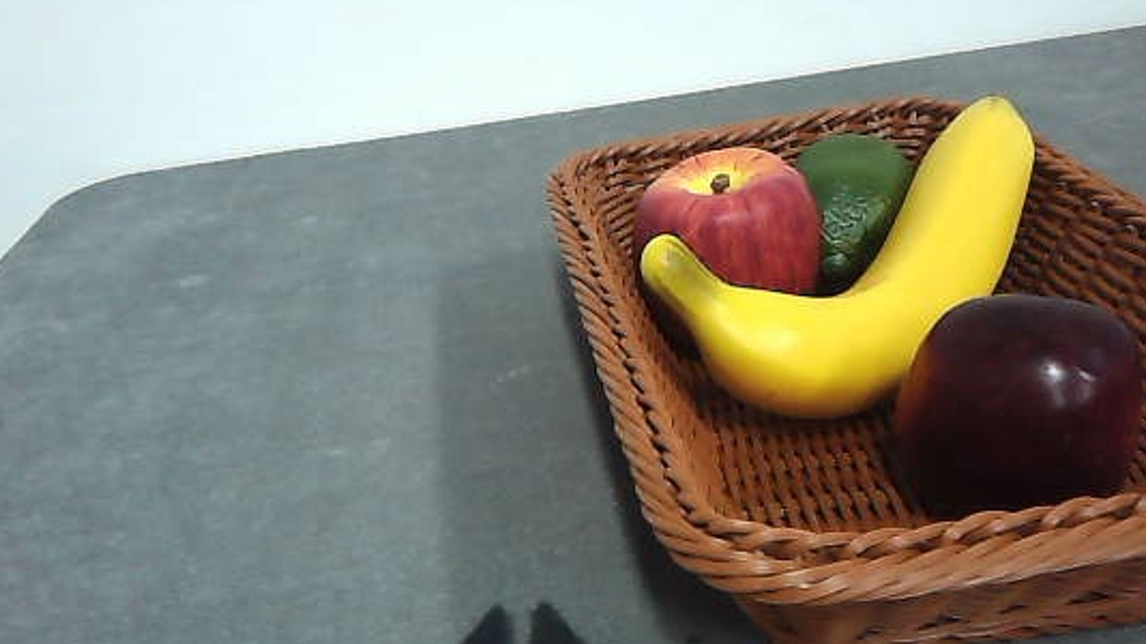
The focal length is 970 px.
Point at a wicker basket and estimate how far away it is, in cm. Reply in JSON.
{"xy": [919, 576], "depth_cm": 20.6}
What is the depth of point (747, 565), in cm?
21.1
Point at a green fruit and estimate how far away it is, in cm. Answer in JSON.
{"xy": [857, 174], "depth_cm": 38.5}
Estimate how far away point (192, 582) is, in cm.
31.9
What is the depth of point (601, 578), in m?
0.298
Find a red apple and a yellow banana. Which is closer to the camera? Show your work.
Red apple: pixel (743, 207), depth ≈ 34.0 cm
Yellow banana: pixel (795, 355), depth ≈ 30.2 cm
Compare the depths: 30.2 < 34.0
Closer: yellow banana
